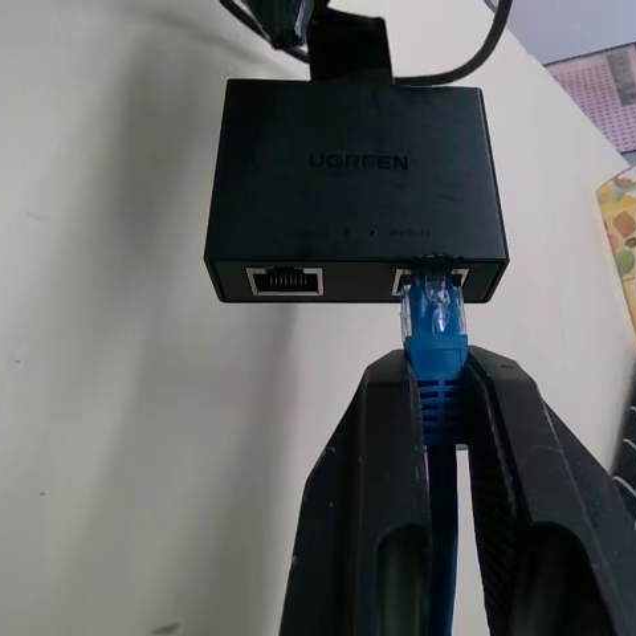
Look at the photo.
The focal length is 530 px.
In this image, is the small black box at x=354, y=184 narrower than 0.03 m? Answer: no
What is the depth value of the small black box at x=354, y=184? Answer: About 0.111 m.
